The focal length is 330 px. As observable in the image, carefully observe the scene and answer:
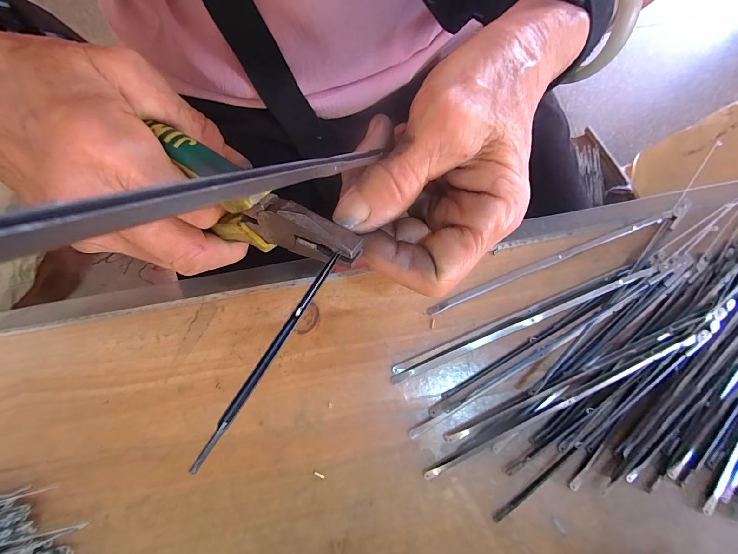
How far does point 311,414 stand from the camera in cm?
19.2

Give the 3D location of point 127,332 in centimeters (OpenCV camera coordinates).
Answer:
(-14.8, 3.4, 19.9)

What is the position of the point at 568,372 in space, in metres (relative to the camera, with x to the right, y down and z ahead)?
(0.120, 0.058, 0.196)

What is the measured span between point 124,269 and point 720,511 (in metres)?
0.634

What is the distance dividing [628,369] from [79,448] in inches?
12.68

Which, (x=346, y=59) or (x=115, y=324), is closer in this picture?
(x=115, y=324)

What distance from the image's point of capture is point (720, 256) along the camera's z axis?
0.215 m

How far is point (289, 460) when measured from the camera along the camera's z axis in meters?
0.186

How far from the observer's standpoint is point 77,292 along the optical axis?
1.337 feet

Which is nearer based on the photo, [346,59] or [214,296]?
[214,296]

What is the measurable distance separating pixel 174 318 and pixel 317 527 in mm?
147

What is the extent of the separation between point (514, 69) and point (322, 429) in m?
0.200

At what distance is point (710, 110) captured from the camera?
97.0 centimetres

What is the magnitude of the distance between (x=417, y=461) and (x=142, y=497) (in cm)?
15.5

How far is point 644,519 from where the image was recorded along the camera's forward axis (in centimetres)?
18.3

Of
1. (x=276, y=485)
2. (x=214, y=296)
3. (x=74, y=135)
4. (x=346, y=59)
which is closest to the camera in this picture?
(x=74, y=135)

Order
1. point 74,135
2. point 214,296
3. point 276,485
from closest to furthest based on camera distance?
point 74,135, point 276,485, point 214,296

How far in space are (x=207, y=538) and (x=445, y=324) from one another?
0.590 feet

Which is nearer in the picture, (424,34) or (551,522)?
(551,522)

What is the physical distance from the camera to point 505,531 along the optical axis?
181 mm

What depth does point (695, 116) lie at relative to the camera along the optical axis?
0.968m

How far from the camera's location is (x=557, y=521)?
0.184m

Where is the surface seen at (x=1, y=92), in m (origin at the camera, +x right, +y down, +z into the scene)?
(-0.138, -0.069, 0.122)
